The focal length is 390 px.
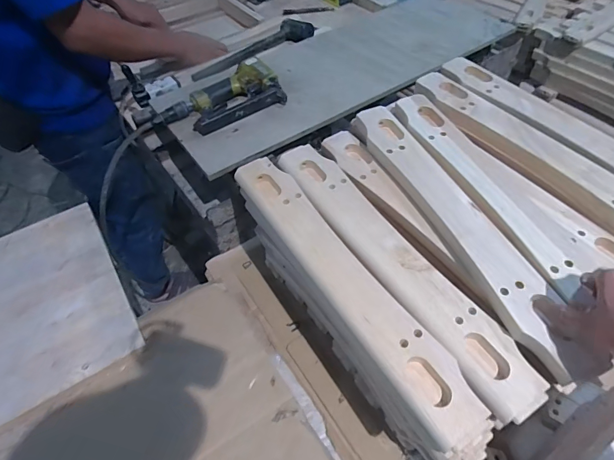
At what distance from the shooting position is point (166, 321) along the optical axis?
2.103 ft

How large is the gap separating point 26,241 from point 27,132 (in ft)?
1.283

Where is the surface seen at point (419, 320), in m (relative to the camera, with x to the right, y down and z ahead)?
(0.138, 0.111, 0.476)

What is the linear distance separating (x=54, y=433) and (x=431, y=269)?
21.94 inches

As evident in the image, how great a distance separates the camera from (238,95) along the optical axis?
30.62 inches

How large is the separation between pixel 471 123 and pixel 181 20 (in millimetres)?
1093

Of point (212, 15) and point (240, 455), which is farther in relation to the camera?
point (212, 15)

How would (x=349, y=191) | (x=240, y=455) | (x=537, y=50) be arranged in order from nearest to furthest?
(x=240, y=455)
(x=349, y=191)
(x=537, y=50)

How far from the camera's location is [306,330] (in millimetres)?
723

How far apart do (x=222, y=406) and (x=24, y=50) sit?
0.831 m

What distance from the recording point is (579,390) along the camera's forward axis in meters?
0.632

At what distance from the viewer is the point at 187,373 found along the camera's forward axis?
58.5 cm

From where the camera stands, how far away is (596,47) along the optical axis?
1189mm

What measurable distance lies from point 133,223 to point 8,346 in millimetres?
650

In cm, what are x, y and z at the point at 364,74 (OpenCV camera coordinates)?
(12.6, -34.4, 85.7)

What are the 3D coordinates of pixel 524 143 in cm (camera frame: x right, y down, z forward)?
(35.0, -13.9, 62.4)

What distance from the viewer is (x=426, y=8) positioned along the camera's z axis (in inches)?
40.19

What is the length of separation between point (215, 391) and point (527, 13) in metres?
1.547

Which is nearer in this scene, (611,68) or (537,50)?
(611,68)

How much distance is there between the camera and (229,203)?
2.499 ft

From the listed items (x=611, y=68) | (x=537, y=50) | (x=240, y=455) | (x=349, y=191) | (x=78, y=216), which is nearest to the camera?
(x=240, y=455)

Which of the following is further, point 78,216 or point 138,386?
point 78,216

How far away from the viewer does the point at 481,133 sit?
0.646 m
